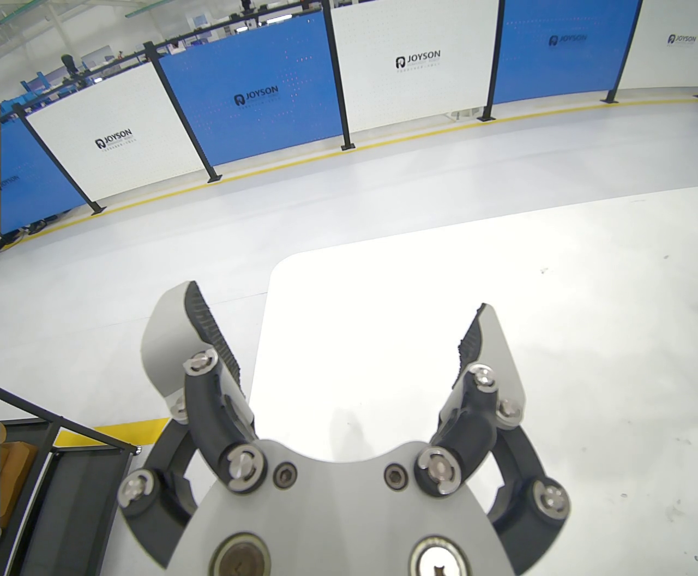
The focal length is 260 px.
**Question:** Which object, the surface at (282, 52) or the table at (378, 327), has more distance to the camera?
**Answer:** the surface at (282, 52)

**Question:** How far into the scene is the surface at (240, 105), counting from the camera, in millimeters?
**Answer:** about 2277 mm

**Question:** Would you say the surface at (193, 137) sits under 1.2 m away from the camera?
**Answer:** nope

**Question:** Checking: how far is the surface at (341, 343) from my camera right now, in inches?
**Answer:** about 12.4 in

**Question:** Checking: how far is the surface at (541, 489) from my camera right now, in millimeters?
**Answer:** about 67 mm

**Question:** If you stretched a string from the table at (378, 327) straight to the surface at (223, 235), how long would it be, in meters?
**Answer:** about 1.921 m

